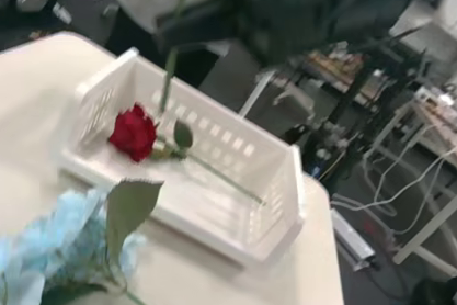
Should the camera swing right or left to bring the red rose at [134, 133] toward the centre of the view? left
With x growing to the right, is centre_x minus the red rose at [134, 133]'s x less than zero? no
